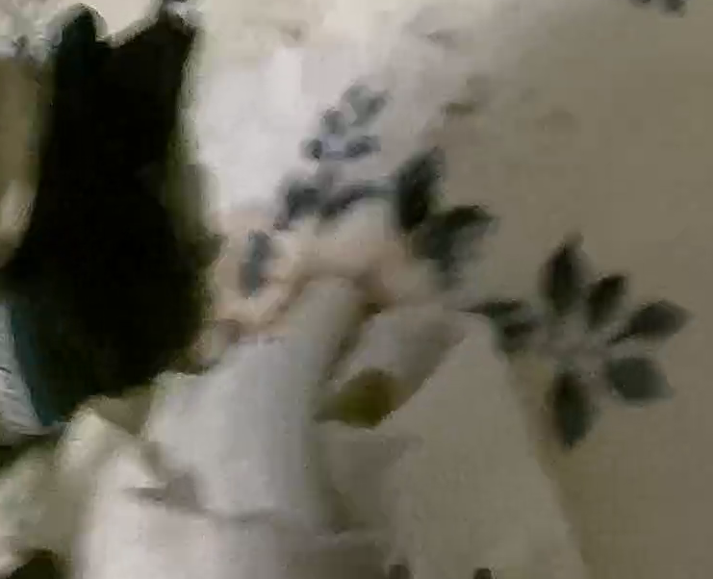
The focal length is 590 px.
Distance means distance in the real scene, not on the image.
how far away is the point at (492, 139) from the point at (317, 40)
Roughly 9.8 cm in a straight line.

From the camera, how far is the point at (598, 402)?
The depth is 13.7 cm.

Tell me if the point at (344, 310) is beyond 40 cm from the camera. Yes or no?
no

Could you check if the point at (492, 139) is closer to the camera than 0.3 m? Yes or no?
yes

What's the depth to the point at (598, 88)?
The point at (598, 88) sits about 15.7 cm away.

